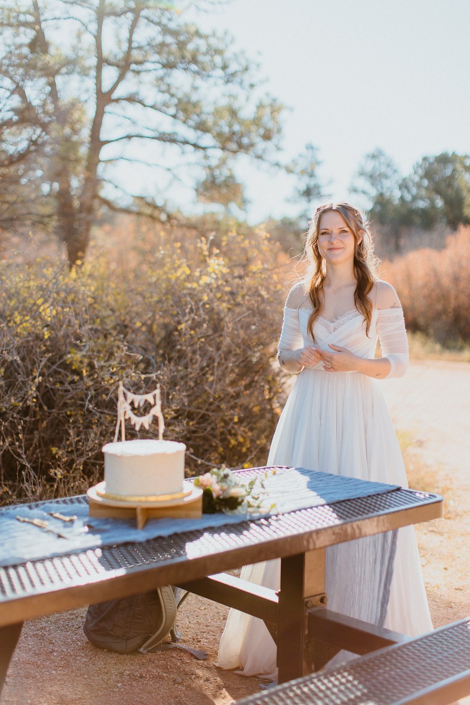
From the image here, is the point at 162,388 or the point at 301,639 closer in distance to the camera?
the point at 301,639

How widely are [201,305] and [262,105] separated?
6301 millimetres

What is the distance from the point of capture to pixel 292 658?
251 cm

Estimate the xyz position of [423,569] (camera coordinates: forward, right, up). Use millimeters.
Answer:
(4473, 1174, -1349)

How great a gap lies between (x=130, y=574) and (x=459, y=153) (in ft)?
88.9

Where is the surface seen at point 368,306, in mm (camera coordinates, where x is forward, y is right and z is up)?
(3113, 577, 200)

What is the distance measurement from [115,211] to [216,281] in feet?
25.3

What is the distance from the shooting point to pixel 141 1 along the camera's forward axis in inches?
423

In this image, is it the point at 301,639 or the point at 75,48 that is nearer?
the point at 301,639

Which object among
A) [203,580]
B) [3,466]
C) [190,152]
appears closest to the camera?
[203,580]

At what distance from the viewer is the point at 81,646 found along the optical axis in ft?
10.8

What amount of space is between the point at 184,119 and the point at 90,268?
5890 millimetres

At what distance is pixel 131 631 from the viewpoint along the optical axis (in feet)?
10.4

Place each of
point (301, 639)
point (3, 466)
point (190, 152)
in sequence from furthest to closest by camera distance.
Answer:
point (190, 152) > point (3, 466) > point (301, 639)

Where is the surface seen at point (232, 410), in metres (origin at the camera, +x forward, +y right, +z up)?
(5.80, -0.02, -0.47)

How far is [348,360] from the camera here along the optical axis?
2980 millimetres

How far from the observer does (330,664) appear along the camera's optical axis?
288 cm

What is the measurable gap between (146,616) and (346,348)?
1.48 meters

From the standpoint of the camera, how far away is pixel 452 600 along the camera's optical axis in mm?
3951

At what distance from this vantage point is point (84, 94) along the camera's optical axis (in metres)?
11.0

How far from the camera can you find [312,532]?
196cm

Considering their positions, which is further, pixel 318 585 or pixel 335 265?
pixel 335 265

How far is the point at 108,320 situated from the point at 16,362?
2.52 feet
